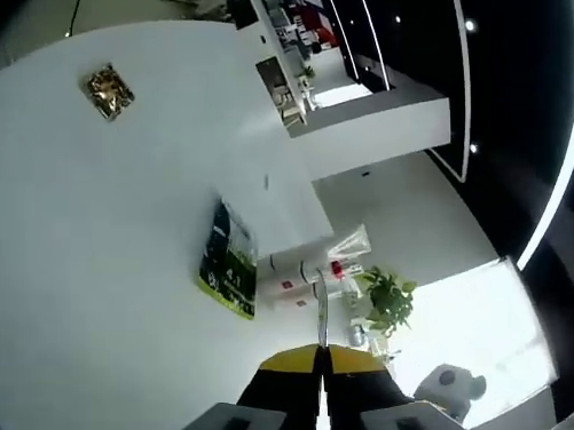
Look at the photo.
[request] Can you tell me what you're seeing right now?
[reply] I see a tilted view of a white surface with a shiny gold packet and a dark green package on it, with white cylindrical items, a leafy green plant and a bright window beyond, and my gripper at the bottom.
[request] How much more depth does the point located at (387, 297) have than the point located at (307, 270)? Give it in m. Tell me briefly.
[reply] Looks like 0.70 m.
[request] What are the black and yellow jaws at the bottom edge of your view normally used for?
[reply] Gripping and picking up objects
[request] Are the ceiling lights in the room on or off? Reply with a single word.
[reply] On
